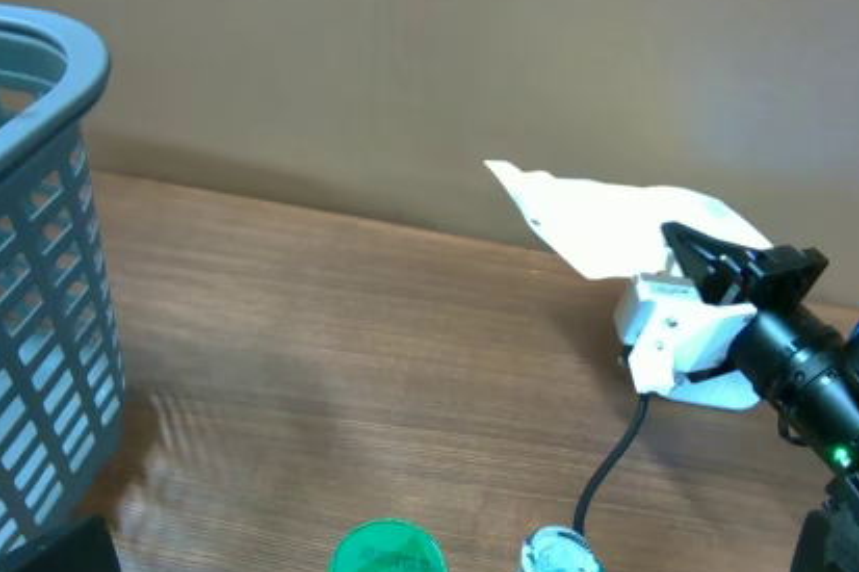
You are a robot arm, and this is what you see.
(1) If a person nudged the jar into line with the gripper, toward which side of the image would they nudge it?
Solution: right
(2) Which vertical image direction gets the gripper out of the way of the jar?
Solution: up
